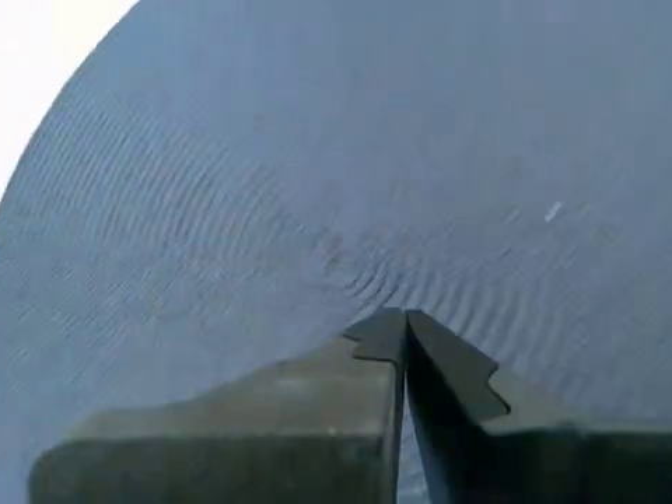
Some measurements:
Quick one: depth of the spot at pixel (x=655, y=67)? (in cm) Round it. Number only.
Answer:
14
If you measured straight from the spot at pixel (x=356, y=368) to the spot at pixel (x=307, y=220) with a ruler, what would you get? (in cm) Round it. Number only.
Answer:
10
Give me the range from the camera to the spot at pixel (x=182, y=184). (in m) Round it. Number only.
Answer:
0.20
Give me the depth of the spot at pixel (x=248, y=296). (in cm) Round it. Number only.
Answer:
17
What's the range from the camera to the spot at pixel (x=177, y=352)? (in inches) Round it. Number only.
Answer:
7
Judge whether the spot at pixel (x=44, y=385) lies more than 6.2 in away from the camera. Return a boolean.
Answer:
True
